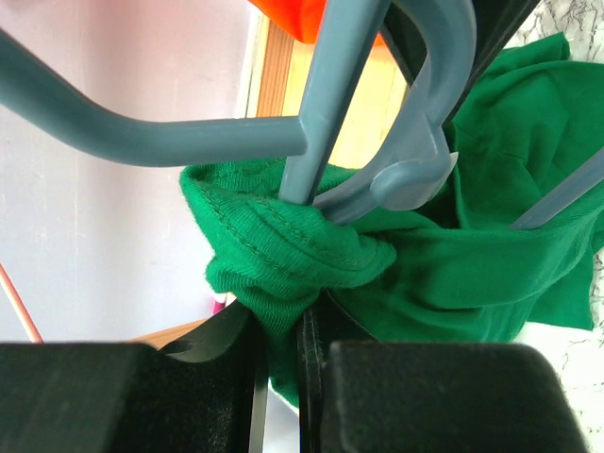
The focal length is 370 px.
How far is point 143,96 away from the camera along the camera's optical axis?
0.520 metres

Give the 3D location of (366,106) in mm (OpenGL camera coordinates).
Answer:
(71, 146, -430)

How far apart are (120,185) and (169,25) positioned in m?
0.236

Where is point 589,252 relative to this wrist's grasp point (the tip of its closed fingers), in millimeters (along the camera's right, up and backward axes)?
(222, 3, -128)

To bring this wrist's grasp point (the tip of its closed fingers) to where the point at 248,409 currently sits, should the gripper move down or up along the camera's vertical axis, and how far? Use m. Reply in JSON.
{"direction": "down", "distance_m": 0.019}

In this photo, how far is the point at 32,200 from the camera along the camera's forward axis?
470 mm

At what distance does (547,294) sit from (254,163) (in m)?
0.302

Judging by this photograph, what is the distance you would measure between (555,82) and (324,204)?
0.885 feet

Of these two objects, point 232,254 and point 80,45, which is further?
point 80,45

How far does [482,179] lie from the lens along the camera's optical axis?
291 mm

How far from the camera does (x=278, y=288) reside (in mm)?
95

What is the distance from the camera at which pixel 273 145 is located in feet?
0.261

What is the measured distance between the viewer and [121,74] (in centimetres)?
49.0

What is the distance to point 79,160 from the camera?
493 mm

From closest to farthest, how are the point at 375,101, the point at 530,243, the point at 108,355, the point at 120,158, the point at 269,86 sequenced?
the point at 108,355 → the point at 120,158 → the point at 530,243 → the point at 375,101 → the point at 269,86

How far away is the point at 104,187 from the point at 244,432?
54.0cm

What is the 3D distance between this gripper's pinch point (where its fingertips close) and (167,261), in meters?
0.543

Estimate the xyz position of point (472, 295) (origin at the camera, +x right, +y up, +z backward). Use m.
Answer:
(0.067, -0.026, -0.147)

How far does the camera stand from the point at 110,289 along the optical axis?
0.584 m

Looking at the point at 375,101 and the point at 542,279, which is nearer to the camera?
the point at 542,279

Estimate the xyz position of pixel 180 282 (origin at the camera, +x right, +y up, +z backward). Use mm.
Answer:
(-227, -93, -672)

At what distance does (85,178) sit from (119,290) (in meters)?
0.190

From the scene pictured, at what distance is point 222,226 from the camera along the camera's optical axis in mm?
89

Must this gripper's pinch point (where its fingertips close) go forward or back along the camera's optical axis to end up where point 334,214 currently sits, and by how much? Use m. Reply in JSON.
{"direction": "back", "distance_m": 0.047}

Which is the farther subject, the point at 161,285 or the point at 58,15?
the point at 161,285

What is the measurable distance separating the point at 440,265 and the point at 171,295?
610mm

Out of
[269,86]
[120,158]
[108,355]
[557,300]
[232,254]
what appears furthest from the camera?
[269,86]
